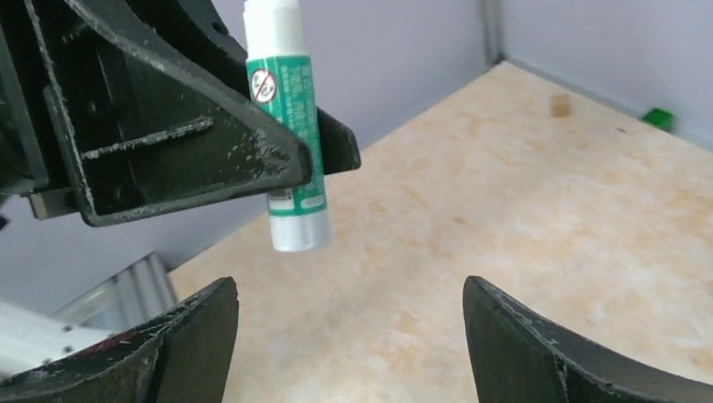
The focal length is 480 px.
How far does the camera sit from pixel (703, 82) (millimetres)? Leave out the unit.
626
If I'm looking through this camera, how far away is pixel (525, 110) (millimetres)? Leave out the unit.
785
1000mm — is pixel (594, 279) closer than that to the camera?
Yes
